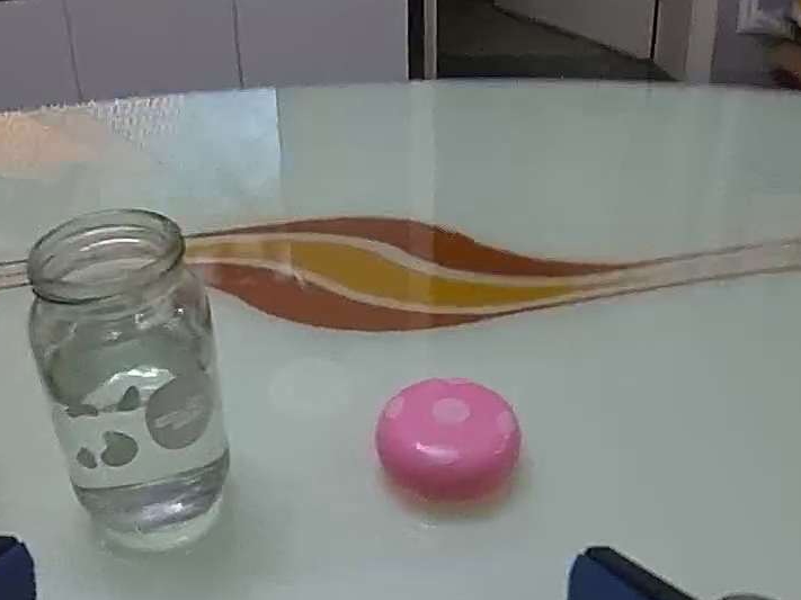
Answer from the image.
Distance, the object at (x=70, y=18) to the table at (x=521, y=164)? I need it in mm.
Answer: Around 1428mm
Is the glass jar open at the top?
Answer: Yes, the jar has no lid on it.
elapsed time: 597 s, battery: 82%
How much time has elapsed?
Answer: The elapsed time is 597 s.
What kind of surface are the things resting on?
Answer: A pale, glossy tabletop
Could a parallel gripper set to 120mm close around the pink dotted cap at (x=446, y=439)?
Answer: Yes
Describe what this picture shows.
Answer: A clear glass jar and a round pink object with lighter dots sit on a shiny pale table decorated with a wavy brown and yellow pattern.
